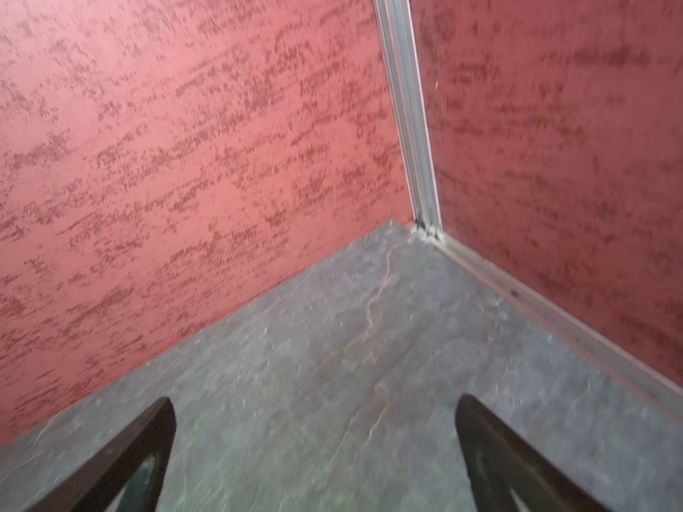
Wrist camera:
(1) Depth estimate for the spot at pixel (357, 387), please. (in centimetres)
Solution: 33.1
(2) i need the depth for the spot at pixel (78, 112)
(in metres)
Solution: 0.297
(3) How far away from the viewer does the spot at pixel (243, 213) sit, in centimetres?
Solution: 42.5
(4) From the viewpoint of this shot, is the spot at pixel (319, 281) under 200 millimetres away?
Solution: nope
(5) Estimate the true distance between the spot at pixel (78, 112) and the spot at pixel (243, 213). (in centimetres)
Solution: 21.8
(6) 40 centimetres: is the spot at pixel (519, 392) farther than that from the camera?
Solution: nope
